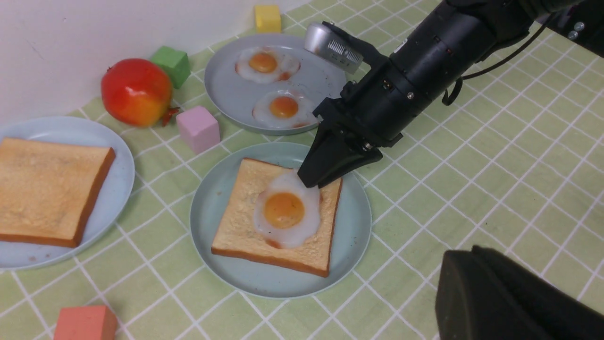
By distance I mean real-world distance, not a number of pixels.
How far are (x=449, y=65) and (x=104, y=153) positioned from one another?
1.180ft

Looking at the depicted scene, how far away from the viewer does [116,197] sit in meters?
0.449

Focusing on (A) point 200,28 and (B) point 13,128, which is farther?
(A) point 200,28

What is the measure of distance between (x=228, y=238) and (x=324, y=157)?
12.2cm

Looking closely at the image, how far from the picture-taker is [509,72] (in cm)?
64.1

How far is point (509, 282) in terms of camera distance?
0.098m

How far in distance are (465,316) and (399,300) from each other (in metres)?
0.340

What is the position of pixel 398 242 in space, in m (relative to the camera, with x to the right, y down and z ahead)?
(0.099, 0.071, 0.451)

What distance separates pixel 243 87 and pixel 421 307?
1.146ft

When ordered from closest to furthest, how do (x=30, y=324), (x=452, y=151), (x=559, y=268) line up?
(x=30, y=324), (x=559, y=268), (x=452, y=151)

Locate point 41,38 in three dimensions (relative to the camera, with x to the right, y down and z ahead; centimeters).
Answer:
(-27.6, -14.4, 44.8)

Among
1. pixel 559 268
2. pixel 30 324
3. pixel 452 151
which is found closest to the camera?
pixel 30 324

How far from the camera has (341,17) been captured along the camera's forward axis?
27.16 inches

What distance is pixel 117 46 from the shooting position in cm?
51.5

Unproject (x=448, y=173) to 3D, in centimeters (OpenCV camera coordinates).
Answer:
(17.3, -0.3, 51.4)

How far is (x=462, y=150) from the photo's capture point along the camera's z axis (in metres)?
0.537

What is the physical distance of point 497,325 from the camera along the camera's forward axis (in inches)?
3.34

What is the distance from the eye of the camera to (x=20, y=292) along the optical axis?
1.268ft

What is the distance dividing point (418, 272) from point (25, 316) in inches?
14.39

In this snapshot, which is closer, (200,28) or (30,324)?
(30,324)

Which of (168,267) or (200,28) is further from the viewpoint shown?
(200,28)

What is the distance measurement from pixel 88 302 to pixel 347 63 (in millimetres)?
320

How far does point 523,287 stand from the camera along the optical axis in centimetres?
9.4
